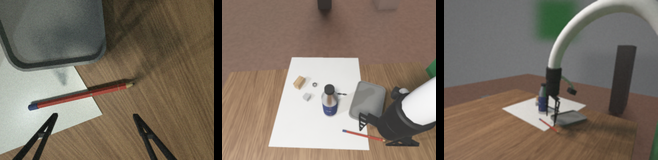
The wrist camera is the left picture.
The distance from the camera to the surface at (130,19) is 15cm.
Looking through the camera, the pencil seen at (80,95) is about 17cm away.
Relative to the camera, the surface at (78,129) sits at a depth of 21cm.
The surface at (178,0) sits 15cm from the camera.
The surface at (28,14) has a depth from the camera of 14cm.
